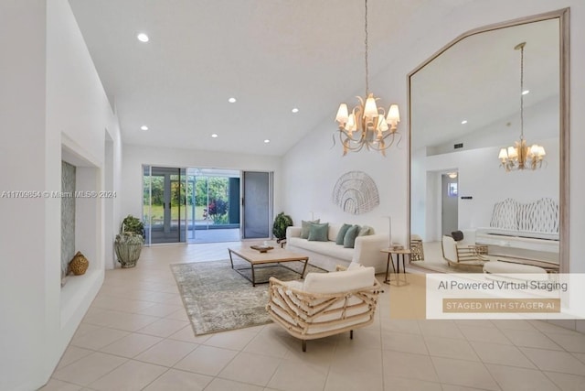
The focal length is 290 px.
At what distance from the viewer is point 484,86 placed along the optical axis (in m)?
4.02

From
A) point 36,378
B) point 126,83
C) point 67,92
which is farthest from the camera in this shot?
point 126,83

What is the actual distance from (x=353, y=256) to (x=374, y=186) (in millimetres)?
1531

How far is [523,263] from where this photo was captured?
3600 millimetres

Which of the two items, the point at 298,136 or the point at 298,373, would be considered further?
the point at 298,136

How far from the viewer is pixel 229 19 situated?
4043 mm

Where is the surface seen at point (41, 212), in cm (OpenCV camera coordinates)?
(-182, 13, 214)

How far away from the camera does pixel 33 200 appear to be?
6.97 feet

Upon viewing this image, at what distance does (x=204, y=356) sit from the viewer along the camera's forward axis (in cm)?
250

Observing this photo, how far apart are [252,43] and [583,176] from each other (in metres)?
4.44

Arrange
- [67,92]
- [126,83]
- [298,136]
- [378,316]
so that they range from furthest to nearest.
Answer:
1. [298,136]
2. [126,83]
3. [378,316]
4. [67,92]

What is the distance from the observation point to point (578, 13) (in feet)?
9.99

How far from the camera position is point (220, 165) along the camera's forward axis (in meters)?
8.99

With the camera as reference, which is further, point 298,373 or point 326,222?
point 326,222

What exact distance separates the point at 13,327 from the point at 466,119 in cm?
543

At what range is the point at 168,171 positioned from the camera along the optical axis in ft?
27.7

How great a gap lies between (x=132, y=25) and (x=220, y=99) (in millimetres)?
2221

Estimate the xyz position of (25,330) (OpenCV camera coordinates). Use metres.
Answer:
(-1.87, 0.94, 2.07)

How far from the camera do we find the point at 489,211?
4.01 metres

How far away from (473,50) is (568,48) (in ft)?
3.72

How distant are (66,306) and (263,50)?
14.0 feet

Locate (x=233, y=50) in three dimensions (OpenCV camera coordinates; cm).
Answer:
(-93, -229, 467)

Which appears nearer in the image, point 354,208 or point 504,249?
point 504,249
